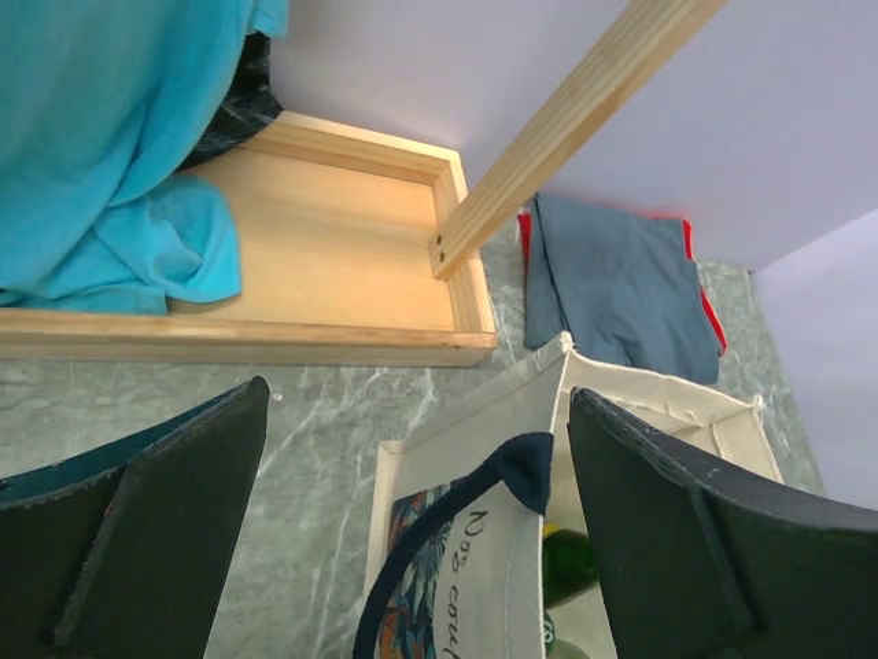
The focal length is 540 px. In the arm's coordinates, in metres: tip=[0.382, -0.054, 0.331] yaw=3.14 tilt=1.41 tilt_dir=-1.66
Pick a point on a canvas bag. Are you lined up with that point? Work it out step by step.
Canvas bag: pixel (443, 611)
Where the gripper would land if it went straight down: (232, 538)
Gap right in the picture ≈ 0.088 m
Gap up in the picture ≈ -0.049 m
Picture right, in the arm's axes = (cos(yaw), sin(yaw)) = (cos(3.14), sin(3.14)) = (-1.000, 0.002)
Picture up, in the arm's axes = (-sin(yaw), cos(yaw)) = (-0.002, -1.000)
Move = gap right × picture right + gap up × picture up = 0.088 × (-1.000, 0.002) + (-0.049) × (-0.002, -1.000) = (-0.088, 0.049) m
New position = tip + move = (0.382, -0.054) + (-0.088, 0.049) = (0.294, -0.005) m
Distance to move = √((-0.088)² + 0.049²) = 0.101 m
Lined up (within 0.02 m)? 0.101 ≥ 0.02, so no
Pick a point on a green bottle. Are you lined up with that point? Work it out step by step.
Green bottle: pixel (568, 559)
Where the gripper would land if it went straight down: (232, 538)
Gap right in the picture ≈ 0.209 m
Gap up in the picture ≈ -0.013 m
Picture right, in the arm's axes = (cos(yaw), sin(yaw)) = (cos(3.14), sin(3.14)) = (-1.000, 0.002)
Picture up, in the arm's axes = (-sin(yaw), cos(yaw)) = (-0.002, -1.000)
Move = gap right × picture right + gap up × picture up = 0.209 × (-1.000, 0.002) + (-0.013) × (-0.002, -1.000) = (-0.209, 0.013) m
New position = tip + move = (0.382, -0.054) + (-0.209, 0.013) = (0.173, -0.041) m
Distance to move = √((-0.209)² + 0.013²) = 0.209 m
Lined up (within 0.02 m)? 0.209 ≥ 0.02, so no
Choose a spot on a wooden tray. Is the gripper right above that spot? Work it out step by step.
Wooden tray: pixel (339, 206)
Where the gripper would land if it went straight down: (232, 538)
Gap right in the picture ≈ 0.041 m
Gap up in the picture ≈ 0.323 m
Picture right, in the arm's axes = (cos(yaw), sin(yaw)) = (cos(3.14), sin(3.14)) = (-1.000, 0.002)
Picture up, in the arm's axes = (-sin(yaw), cos(yaw)) = (-0.002, -1.000)
Move = gap right × picture right + gap up × picture up = 0.041 × (-1.000, 0.002) + 0.323 × (-0.002, -1.000) = (-0.042, -0.323) m
New position = tip + move = (0.382, -0.054) + (-0.042, -0.323) = (0.340, -0.377) m
Distance to move = √((-0.042)² + (-0.323)²) = 0.326 m
Lined up (within 0.02 m)? 0.326 ≥ 0.02, so no
